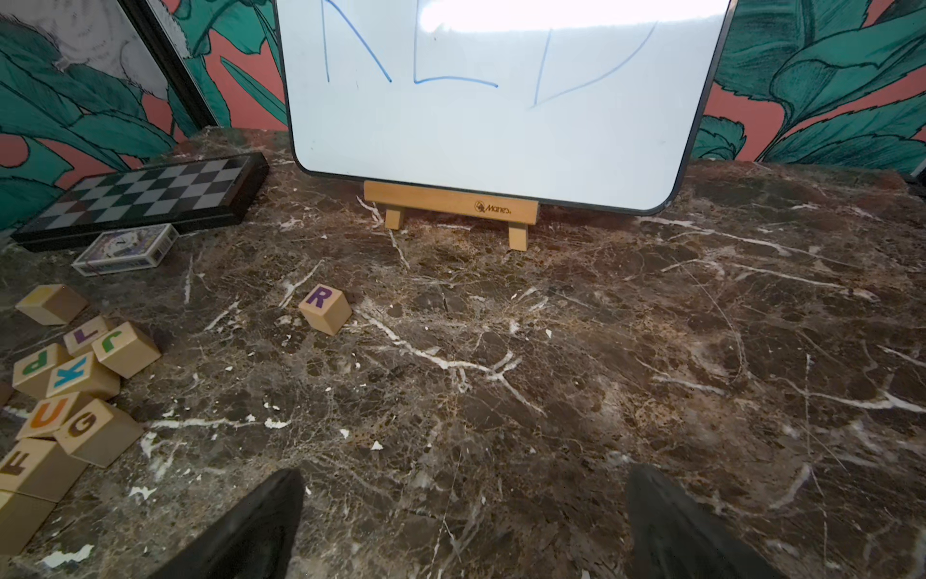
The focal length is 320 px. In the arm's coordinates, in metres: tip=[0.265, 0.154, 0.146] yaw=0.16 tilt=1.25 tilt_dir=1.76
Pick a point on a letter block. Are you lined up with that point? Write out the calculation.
Letter block: pixel (326, 308)
Where the gripper would land if lowered vertically: (480, 564)
Error right in the picture ≈ -0.130 m
Error up in the picture ≈ 0.167 m
Picture right, in the arm's axes = (cos(yaw), sin(yaw)) = (cos(0.16), sin(0.16)) = (0.987, 0.159)
Picture up, in the arm's axes = (-sin(yaw), cos(yaw)) = (-0.159, 0.987)
Move = error right * picture right + error up * picture up = -0.130 * (0.987, 0.159) + 0.167 * (-0.159, 0.987) = (-0.155, 0.144) m
New position = tip + move = (0.265, 0.154) + (-0.155, 0.144) = (0.110, 0.298) m
Length of the move = sqrt((-0.155)^2 + 0.144^2) = 0.212 m
Lined up (within 0.02 m)? 0.212 >= 0.02, so no
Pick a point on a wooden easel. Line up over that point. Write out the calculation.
Wooden easel: pixel (509, 210)
Where the gripper would land if lowered vertically: (480, 564)
Error right in the picture ≈ 0.043 m
Error up in the picture ≈ 0.258 m
Picture right, in the arm's axes = (cos(yaw), sin(yaw)) = (cos(0.16), sin(0.16)) = (0.987, 0.159)
Picture up, in the arm's axes = (-sin(yaw), cos(yaw)) = (-0.159, 0.987)
Move = error right * picture right + error up * picture up = 0.043 * (0.987, 0.159) + 0.258 * (-0.159, 0.987) = (0.001, 0.261) m
New position = tip + move = (0.265, 0.154) + (0.001, 0.261) = (0.266, 0.415) m
Length of the move = sqrt(0.001^2 + 0.261^2) = 0.261 m
Lined up already (within 0.02 m)? 0.261 >= 0.02, so no
